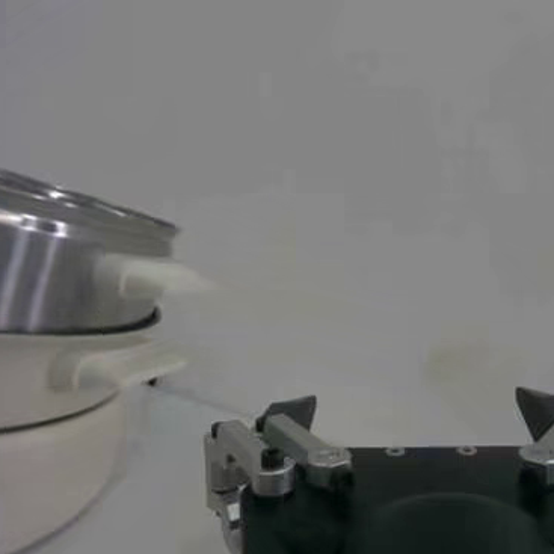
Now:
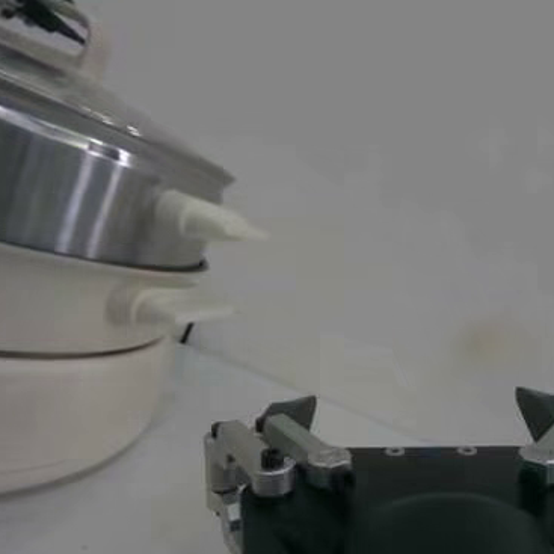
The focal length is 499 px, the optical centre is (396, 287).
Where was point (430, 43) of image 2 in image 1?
[382, 74]
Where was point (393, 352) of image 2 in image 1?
[363, 381]
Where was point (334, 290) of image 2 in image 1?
[301, 323]
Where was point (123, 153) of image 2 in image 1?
[57, 224]
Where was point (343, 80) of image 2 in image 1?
[298, 115]
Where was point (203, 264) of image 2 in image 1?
[156, 316]
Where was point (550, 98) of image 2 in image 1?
[501, 123]
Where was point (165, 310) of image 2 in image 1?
[111, 374]
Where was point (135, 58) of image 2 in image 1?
[89, 103]
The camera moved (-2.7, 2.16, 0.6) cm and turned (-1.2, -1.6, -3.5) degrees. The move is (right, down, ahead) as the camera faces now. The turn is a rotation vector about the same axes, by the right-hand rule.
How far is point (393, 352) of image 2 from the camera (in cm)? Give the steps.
Match in image 1: (363, 381)
Lens distortion: small
With the camera's turn undone = (363, 381) rotated by (1.2, 1.6, 3.5) degrees = (372, 368)
Disparity in x = 372 - 393 = -21 px
Pixels from centre = 372 - 396 = -24 px
Depth = (focal length × move right - pixels from centre × move ahead) / disparity = (499 × (-2.7) - (-24) × 0.6) / (-21) = (-1347.3 - (-14.4)) / (-21) = -1332.9 / (-21) = 63.5 cm
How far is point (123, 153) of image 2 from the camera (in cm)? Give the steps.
Match in image 1: (57, 224)
Lens distortion: small
With the camera's turn undone = (57, 224) rotated by (1.2, 1.6, 3.5) degrees = (81, 195)
Disparity in x = 81 - 123 = -42 px
Pixels from centre = 81 - 396 = -315 px
Depth = (focal length × move right - pixels from centre × move ahead) / disparity = (499 × (-2.7) - (-315) × 0.6) / (-42) = (-1347.3 - (-189)) / (-42) = -1158.3 / (-42) = 27.6 cm
